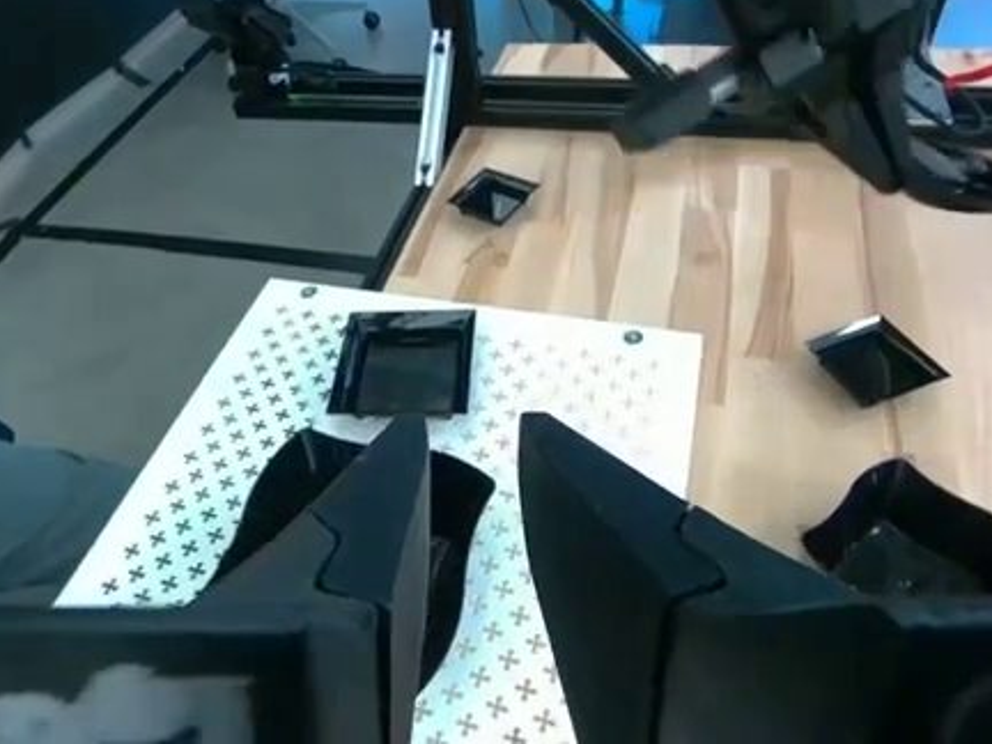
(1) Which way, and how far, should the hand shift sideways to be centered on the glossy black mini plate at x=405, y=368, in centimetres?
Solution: 1.8 to the left
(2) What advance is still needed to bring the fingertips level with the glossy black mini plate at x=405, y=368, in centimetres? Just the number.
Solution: 22.0
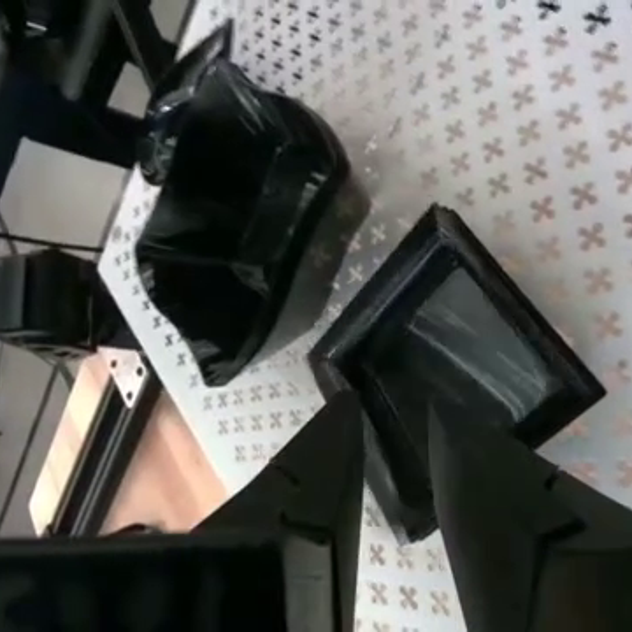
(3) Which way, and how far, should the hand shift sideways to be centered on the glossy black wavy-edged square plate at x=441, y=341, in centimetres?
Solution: 1.5 to the right
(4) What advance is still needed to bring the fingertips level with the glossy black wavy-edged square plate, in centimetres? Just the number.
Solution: 4.5
